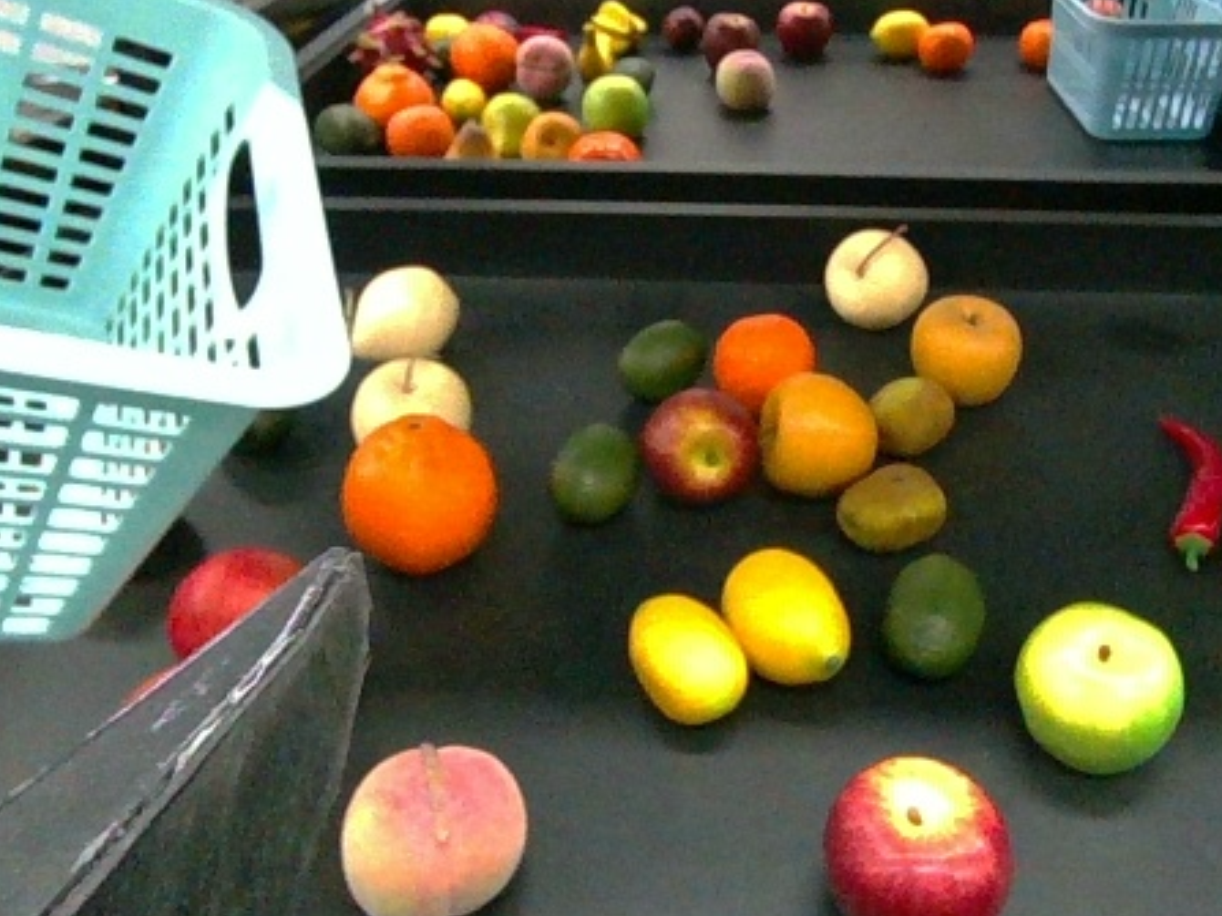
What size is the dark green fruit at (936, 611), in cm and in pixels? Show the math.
Physical size ≈ 7.2 cm
Opposite edges: (915, 677), (954, 560)
Size in pixels = √((954 − 915)² + (677 − 560)²) = 123 px
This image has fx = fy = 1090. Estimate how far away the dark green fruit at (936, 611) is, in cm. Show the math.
Distance from the camera = focal length × physical size / size in pixels = 1090 × 7.2 / 123 = 63.8 cm
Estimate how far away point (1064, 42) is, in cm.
143.8
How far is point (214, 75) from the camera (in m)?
0.54
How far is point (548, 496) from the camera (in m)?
0.77
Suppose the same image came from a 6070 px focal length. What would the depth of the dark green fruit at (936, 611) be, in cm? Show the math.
Distance from the camera = focal length × physical size / size in pixels = 6070 × 7.2 / 123 = 355.3 cm
